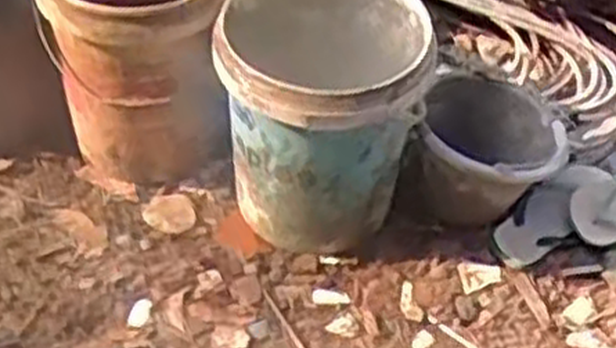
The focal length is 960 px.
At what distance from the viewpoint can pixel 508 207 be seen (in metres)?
1.56

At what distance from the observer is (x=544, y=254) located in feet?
5.00

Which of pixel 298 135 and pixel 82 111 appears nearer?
pixel 298 135

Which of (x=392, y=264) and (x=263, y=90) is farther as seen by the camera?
(x=392, y=264)

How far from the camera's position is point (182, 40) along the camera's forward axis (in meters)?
1.40

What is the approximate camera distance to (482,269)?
1.50 metres

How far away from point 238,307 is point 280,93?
1.172 feet

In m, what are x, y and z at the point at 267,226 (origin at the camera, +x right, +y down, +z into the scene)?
(-0.062, 0.082, 1.489)

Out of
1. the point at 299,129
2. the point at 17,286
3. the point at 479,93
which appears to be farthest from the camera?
the point at 479,93

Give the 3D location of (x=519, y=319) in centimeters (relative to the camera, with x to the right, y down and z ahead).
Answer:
(31.7, 21.7, 144.4)

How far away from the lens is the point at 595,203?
1558mm

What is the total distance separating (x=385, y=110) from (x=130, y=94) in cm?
39.7

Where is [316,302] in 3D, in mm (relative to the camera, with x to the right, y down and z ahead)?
(12, 192, 1435)

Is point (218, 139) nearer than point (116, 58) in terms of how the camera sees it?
No

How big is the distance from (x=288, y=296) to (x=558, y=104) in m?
0.61

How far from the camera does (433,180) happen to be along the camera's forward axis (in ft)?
5.17

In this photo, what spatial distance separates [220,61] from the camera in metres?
1.33

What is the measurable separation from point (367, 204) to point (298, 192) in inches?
5.22

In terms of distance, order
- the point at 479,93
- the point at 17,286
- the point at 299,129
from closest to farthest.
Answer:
1. the point at 299,129
2. the point at 17,286
3. the point at 479,93

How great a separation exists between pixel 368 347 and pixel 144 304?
1.091 feet

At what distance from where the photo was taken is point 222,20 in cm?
139.8

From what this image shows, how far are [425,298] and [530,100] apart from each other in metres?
0.43

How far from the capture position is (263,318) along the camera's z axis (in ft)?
4.64
